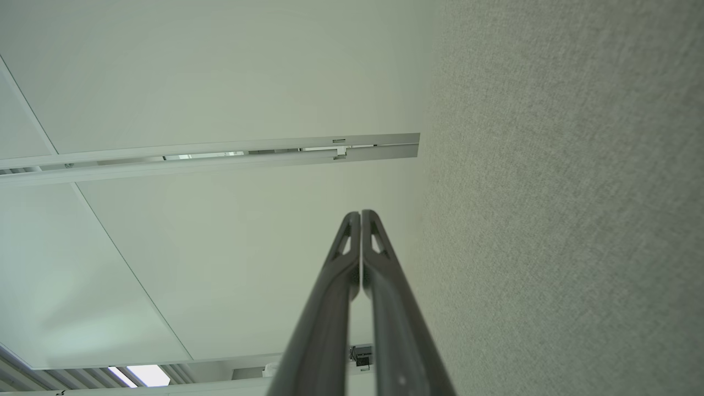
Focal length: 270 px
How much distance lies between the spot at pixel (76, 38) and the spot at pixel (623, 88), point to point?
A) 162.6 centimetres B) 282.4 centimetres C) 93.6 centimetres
C
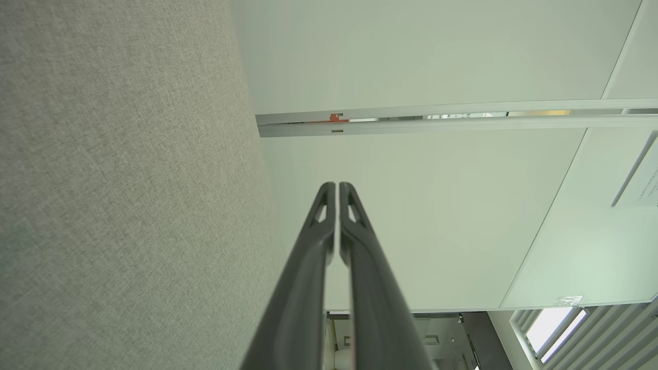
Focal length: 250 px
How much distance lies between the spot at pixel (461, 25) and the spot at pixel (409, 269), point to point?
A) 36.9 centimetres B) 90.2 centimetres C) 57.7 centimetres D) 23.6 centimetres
B
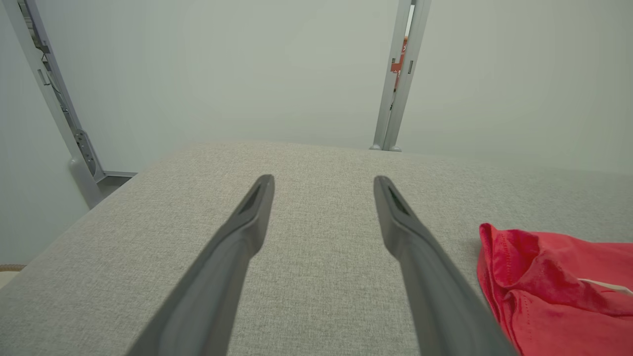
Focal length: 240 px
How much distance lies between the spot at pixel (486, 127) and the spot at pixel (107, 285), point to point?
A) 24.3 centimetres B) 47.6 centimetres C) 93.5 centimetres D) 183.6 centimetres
C
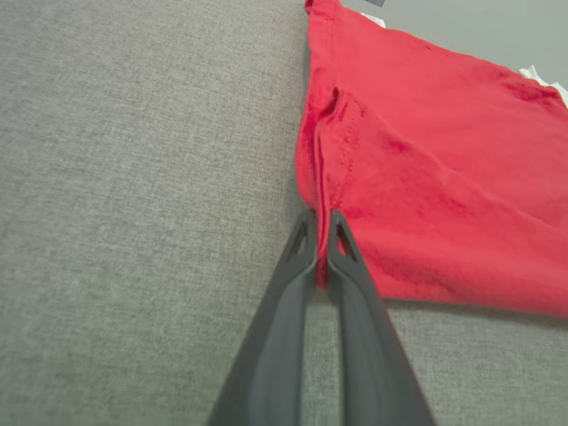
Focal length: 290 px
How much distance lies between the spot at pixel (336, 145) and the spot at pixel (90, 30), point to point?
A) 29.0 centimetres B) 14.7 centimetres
B
